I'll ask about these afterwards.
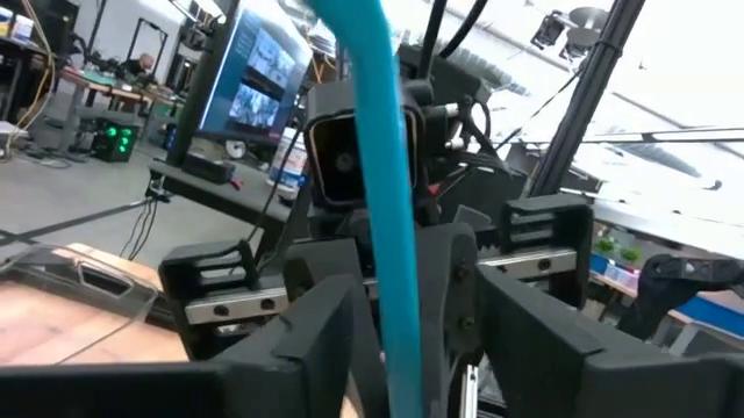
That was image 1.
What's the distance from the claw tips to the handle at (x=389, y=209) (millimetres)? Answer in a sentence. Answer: The straight-line distance between the gripper tips and the handle at (x=389, y=209) is 43 millimetres.
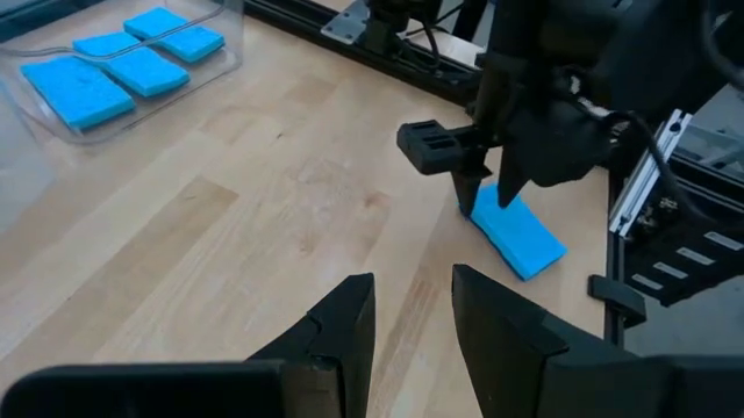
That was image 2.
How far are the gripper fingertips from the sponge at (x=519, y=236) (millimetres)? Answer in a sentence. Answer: Right now, the sponge at (x=519, y=236) is 305 millimetres from the gripper tips.
